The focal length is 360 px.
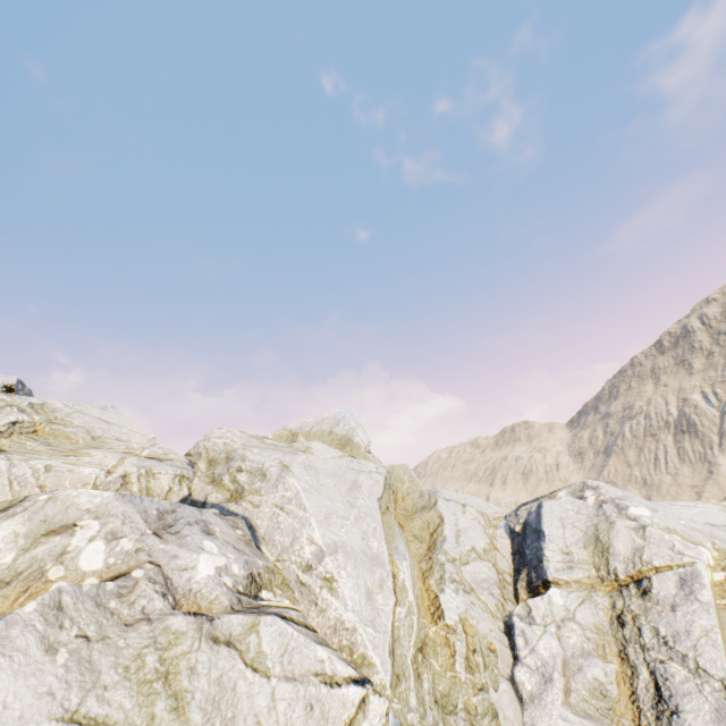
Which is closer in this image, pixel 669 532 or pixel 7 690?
pixel 7 690

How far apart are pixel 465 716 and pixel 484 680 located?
909mm

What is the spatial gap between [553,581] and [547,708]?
3.10m

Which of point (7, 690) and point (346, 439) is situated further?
point (346, 439)

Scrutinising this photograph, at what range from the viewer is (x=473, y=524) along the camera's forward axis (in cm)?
1338

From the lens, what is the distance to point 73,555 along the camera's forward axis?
7457 mm

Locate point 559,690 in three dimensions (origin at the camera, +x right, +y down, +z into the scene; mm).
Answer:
(4350, 7234, 8023)

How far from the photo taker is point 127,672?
6203 millimetres

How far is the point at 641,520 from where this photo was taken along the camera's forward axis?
10984mm

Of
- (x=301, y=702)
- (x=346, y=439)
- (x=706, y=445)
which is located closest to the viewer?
(x=301, y=702)

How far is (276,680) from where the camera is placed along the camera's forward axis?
6695 millimetres

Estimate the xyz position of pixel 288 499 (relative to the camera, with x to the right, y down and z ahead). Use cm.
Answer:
(-216, 398, 1057)

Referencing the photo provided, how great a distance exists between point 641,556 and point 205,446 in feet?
45.5

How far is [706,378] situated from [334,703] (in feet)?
287

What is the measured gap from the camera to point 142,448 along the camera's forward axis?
511 inches

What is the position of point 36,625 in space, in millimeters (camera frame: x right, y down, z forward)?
(-5419, 4363, 6031)

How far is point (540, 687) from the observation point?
8203 millimetres

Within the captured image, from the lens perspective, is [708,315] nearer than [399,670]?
No

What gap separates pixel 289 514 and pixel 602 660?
819 centimetres

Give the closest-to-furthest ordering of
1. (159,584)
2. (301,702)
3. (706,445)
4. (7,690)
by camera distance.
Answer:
(7,690)
(301,702)
(159,584)
(706,445)

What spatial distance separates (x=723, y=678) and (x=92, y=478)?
15.0 metres

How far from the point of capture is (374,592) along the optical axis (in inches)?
344

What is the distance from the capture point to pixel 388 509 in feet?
42.5
